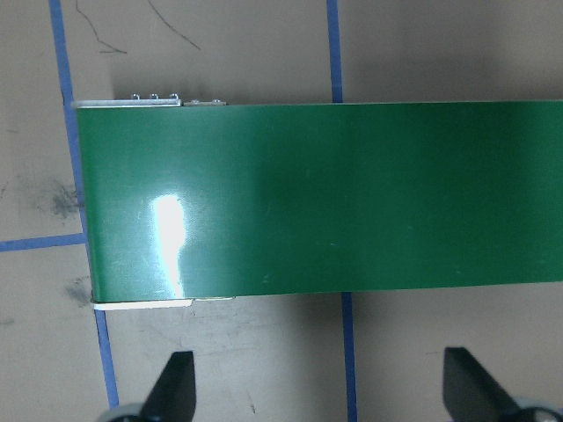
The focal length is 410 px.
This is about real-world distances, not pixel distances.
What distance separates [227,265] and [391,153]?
0.160 metres

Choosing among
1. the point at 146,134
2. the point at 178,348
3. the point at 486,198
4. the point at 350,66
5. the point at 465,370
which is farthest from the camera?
the point at 178,348

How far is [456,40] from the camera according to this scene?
38.0 centimetres

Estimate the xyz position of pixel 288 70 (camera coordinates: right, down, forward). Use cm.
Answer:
(0.3, -12.8, 37.4)

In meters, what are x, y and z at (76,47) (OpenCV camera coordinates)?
(-0.185, -0.144, 0.360)

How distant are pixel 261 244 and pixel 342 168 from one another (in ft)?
0.293

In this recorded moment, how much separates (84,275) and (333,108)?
0.280 m

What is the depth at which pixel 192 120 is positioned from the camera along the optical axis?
310 mm

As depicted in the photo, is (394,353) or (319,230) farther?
(394,353)

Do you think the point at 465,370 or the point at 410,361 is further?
the point at 410,361

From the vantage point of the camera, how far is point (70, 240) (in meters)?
0.383

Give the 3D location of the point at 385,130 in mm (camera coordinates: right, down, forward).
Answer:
(79, -63, 322)

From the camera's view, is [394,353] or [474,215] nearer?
[474,215]

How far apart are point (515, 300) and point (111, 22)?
0.476 metres

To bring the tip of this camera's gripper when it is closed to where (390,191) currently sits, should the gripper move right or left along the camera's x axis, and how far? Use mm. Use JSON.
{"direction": "right", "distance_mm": 73}

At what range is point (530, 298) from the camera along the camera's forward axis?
16.65 inches

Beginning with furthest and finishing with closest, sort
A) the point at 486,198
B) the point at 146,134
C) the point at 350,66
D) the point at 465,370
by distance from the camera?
the point at 350,66
the point at 486,198
the point at 146,134
the point at 465,370

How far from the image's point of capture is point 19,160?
1.215 ft

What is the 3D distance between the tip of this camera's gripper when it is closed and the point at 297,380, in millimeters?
283

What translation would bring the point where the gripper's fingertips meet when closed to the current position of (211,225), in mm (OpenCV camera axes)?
(-70, -46, 163)

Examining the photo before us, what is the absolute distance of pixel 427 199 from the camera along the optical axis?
33.2 centimetres

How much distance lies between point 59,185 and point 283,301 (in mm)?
238

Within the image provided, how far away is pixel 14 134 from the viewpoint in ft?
1.204

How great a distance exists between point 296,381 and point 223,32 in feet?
1.136

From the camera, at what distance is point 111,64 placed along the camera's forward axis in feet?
1.194

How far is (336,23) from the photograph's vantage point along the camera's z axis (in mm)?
371

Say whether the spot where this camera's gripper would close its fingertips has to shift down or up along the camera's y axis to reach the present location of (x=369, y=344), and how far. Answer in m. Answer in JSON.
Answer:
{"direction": "down", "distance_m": 0.079}
